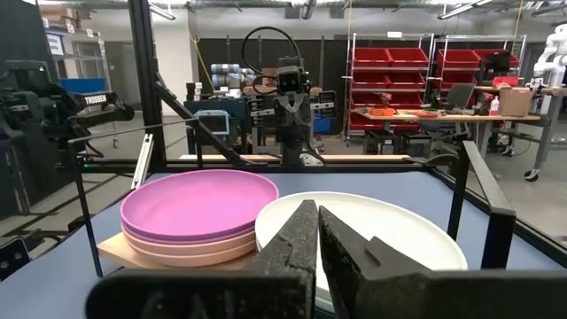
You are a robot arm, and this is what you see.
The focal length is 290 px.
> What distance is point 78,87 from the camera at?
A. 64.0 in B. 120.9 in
B
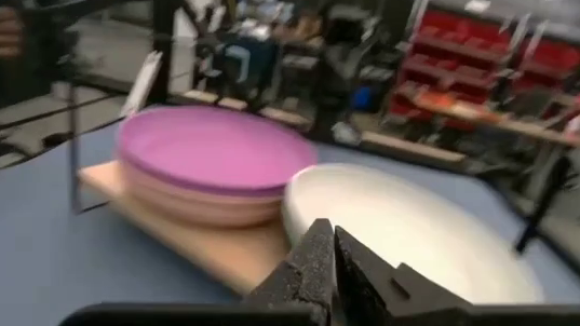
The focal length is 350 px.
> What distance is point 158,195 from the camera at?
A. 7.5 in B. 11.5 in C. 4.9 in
B
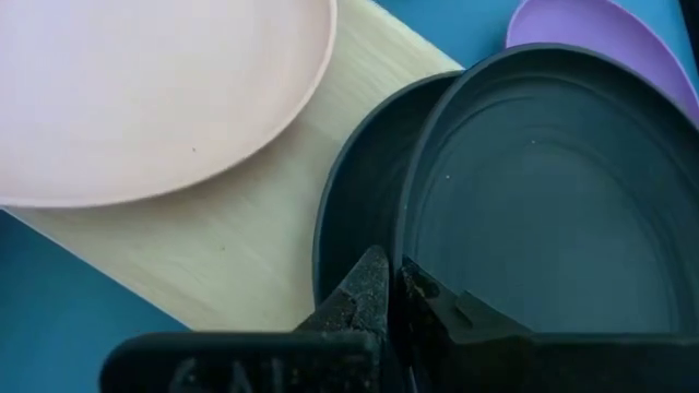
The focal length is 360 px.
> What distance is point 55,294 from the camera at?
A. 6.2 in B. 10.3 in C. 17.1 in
A
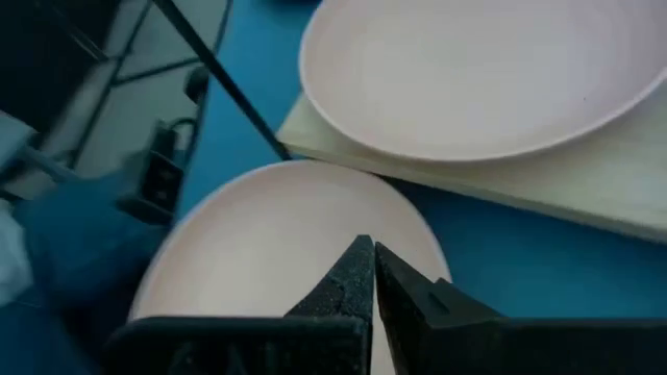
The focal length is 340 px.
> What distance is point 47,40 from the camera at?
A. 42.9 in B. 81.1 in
B
